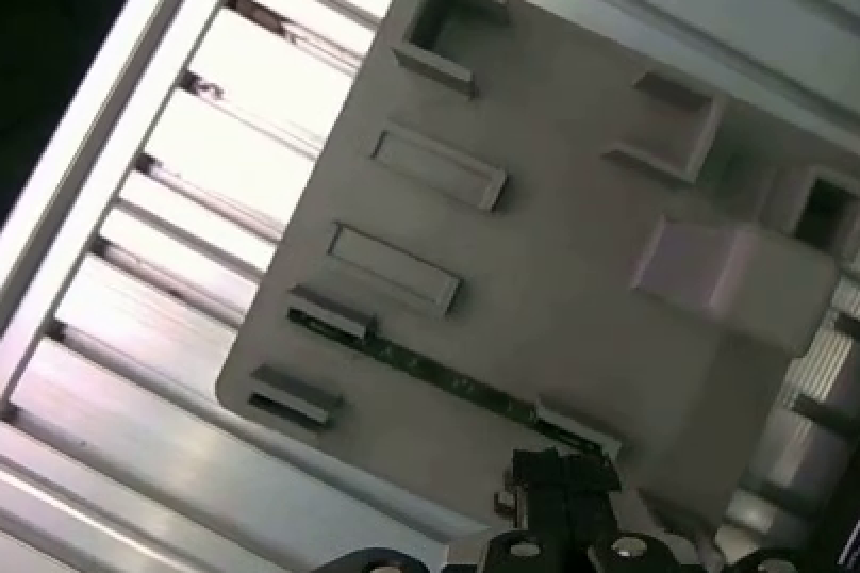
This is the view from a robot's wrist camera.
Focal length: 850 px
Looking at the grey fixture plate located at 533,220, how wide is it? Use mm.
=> Approximately 217 mm.
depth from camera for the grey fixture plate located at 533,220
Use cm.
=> Approximately 35 cm.
